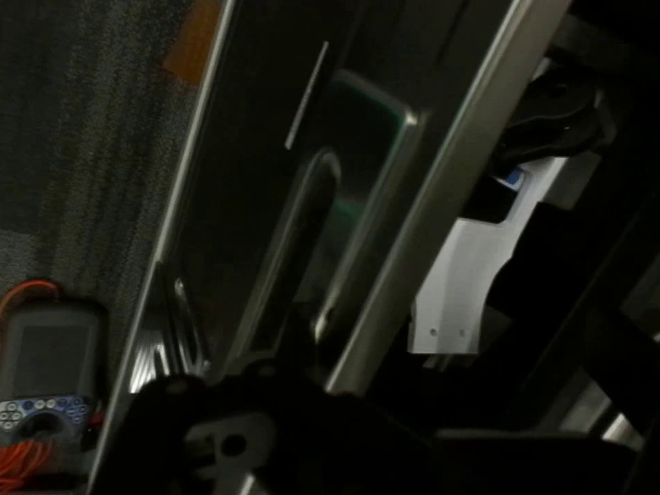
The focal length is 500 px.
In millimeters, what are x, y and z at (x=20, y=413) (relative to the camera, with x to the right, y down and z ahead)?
(-547, 295, 925)

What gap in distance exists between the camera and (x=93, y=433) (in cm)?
103.7

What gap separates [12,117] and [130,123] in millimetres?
159

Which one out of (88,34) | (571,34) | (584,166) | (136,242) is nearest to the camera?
(571,34)

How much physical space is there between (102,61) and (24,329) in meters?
0.480

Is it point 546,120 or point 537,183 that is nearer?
point 546,120

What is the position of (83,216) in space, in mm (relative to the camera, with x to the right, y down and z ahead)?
(-421, -52, 890)

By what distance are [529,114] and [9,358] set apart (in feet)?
3.233

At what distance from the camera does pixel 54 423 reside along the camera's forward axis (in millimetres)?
954

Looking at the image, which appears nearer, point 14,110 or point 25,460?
point 14,110

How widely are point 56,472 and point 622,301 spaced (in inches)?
46.95

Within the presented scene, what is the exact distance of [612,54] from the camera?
0.194m

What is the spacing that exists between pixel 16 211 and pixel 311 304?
859mm

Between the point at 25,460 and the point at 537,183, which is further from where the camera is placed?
the point at 25,460

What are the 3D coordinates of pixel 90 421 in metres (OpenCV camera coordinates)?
(-0.456, 0.332, 0.989)

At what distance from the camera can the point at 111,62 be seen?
0.785m

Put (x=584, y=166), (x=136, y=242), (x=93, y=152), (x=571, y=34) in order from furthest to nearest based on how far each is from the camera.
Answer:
(x=136, y=242), (x=93, y=152), (x=584, y=166), (x=571, y=34)

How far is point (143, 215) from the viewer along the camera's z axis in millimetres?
928

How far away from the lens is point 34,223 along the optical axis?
0.866m

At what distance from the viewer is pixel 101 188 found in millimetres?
876

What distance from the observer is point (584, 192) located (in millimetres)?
215

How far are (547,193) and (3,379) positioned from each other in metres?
0.995

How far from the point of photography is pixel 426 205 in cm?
12.4
